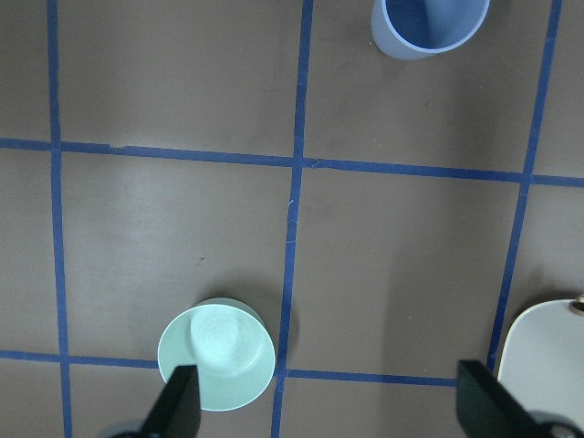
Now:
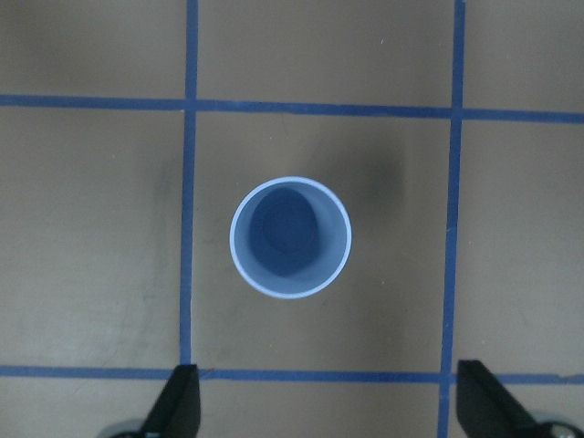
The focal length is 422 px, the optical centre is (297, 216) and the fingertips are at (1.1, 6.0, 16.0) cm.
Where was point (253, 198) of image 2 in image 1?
out of view
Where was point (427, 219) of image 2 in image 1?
[529, 29]
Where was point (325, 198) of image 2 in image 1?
out of view
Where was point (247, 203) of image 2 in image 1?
out of view
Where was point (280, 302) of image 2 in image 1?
[386, 101]
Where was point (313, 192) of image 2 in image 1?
out of view
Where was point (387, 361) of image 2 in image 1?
[476, 160]
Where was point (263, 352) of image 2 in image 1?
[367, 146]
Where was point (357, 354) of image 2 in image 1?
[450, 152]
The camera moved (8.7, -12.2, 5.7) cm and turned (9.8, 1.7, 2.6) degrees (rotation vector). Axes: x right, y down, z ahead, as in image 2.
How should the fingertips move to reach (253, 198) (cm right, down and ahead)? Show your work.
Same point in image 1: out of view, so can't triangulate
Estimated depth ≈ 28.4 cm
Right of the camera = (x - centre x) · depth / focal length = (253 - 297) · 28.4 / 422 = -3.0 cm
Down from the camera = (y - centre y) · depth / focal length = (198 - 216) · 28.4 / 422 = -1.2 cm
From the fingertips = (right, down, depth) - fingertips = (-3.0, -1.2, 28.4) - (1.1, 6.0, 16.0) = (-4.1, -7.2, 12.4) cm
Between the fingers? no
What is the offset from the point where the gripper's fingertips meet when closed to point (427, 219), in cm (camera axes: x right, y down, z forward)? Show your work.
Same point in image 1: (529, 29)
Lens distortion: small
Without the rotation = (529, 29) rotated by (-9.8, -1.7, -2.6) degrees = (494, 103)
Disparity in y = 103 - 219 = -116 px
Pixels from centre = 103 - 216 = -113 px
Depth = (focal length · move down - pixels from centre · move ahead) / disparity = (422 · (-12.2) - (-113) · 5.7) / (-116) = (-5148.4 - (-644.1)) / (-116) = -4504.3 / (-116) = 38.8 cm
Right of the camera = (x - centre x) · depth / focal length = (427 - 297) · 38.8 / 422 = 12.0 cm
Down from the camera = (y - centre y) · depth / focal length = (219 - 216) · 38.8 / 422 = 0.3 cm
From the fingertips = (right, down, depth) - fingertips = (12.0, 0.3, 38.8) - (1.1, 6.0, 16.0) = (10.9, -5.7, 22.8) cm
Between the fingers? no
